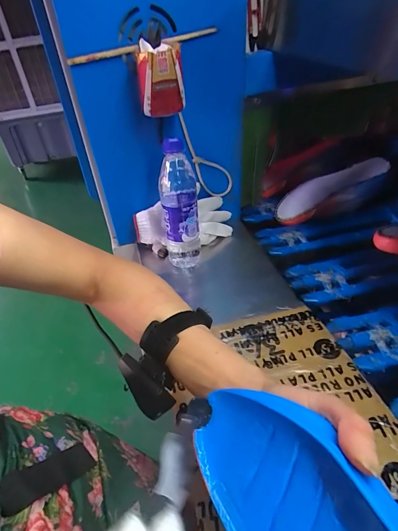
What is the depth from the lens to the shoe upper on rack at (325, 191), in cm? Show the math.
Opposite edges: (275, 211), (388, 171)
Physical size across the line of sight ≈ 26.3 cm
Size in pixels = √((388 − 275)² + (211 − 171)²) = 120 px
Focal length ≈ 320 px
Depth = focal length × physical size / size in pixels = 320 × 26.3 / 120 = 70.1 cm
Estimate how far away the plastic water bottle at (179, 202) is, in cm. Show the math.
Opposite edges: (175, 138), (182, 268)
Physical size across the line of sight ≈ 22.1 cm
Size in pixels = √((182 − 175)² + (268 − 138)²) = 130 px
Depth = focal length × physical size / size in pixels = 320 × 22.1 / 130 = 54.4 cm
